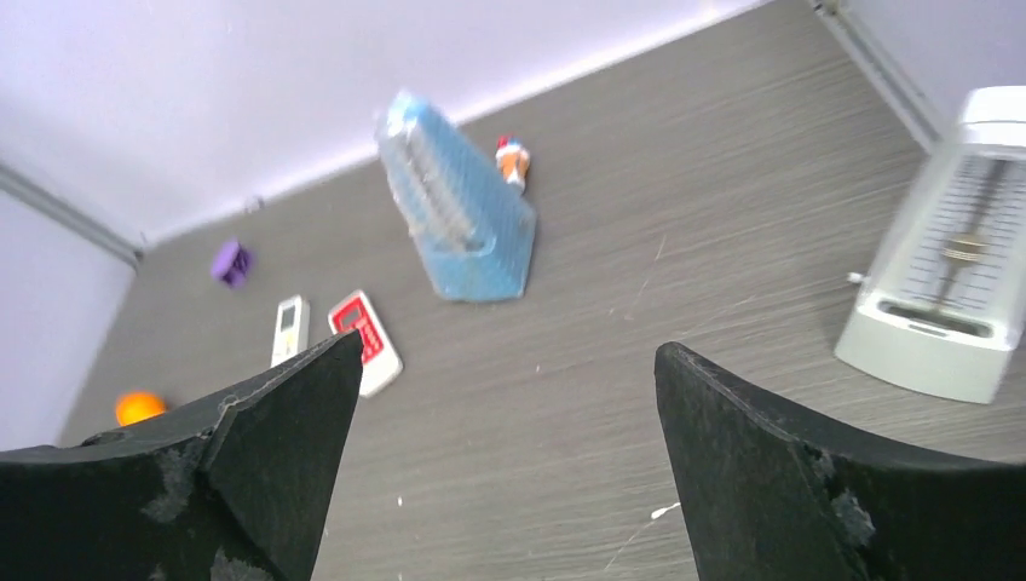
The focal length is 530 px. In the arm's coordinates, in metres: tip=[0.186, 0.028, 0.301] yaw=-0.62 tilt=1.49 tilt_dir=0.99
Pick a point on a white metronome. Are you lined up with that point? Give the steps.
White metronome: at (945, 268)
Spot straight below the gripper: (677, 530)
Offset right in the image ~ 0.186 m
Offset up in the image ~ 0.108 m
Image right, in the arm's axes = (cos(yaw), sin(yaw)) = (cos(-0.62), sin(-0.62)) = (0.814, -0.581)
Image up, in the arm's axes = (-sin(yaw), cos(yaw)) = (0.581, 0.814)
Move = offset right * image right + offset up * image up = 0.186 * (0.814, -0.581) + 0.108 * (0.581, 0.814) = (0.214, -0.020) m
Target = tip + move = (0.186, 0.028) + (0.214, -0.020) = (0.400, 0.008) m
Length of the move = sqrt(0.214**2 + (-0.020)**2) = 0.215 m
Lined up (within 0.02 m)? 0.215 >= 0.02, so no
